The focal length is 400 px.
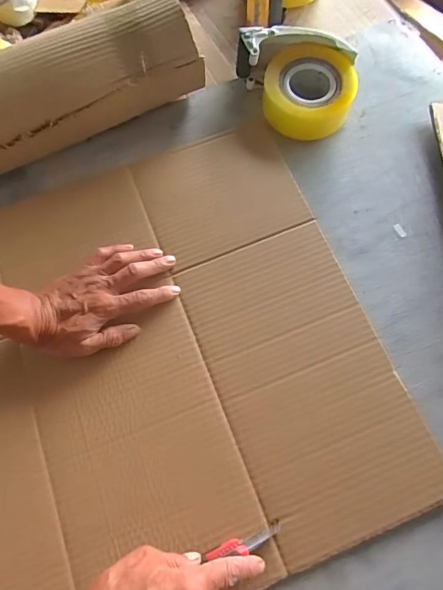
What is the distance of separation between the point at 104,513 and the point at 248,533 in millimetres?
148

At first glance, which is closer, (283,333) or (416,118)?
(283,333)

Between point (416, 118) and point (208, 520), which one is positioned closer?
point (208, 520)

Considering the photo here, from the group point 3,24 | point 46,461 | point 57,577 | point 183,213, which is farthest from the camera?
point 3,24

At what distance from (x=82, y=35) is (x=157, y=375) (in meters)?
0.412

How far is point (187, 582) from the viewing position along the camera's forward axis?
0.318m

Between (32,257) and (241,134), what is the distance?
323 millimetres

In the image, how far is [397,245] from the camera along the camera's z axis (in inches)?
20.27

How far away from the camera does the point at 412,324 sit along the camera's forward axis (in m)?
0.480

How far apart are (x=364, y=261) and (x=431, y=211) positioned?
0.116 meters

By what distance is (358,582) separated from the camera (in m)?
0.395

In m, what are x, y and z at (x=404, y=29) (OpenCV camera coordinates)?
(0.282, -0.411, 0.623)

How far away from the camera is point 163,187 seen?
53.6cm

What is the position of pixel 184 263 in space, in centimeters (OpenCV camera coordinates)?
(-4.7, -4.0, 50.6)

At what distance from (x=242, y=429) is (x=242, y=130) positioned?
393mm

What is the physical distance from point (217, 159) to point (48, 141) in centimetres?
21.6

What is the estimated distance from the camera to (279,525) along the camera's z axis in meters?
0.406

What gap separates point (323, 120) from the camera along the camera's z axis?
527 mm

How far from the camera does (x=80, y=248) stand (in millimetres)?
518

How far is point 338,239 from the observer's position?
1.698 feet

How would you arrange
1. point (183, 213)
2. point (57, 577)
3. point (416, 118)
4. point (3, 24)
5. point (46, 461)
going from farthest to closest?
1. point (3, 24)
2. point (416, 118)
3. point (183, 213)
4. point (46, 461)
5. point (57, 577)

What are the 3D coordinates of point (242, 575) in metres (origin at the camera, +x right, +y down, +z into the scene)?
(0.018, 0.248, 0.357)

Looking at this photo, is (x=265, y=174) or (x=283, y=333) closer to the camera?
(x=283, y=333)
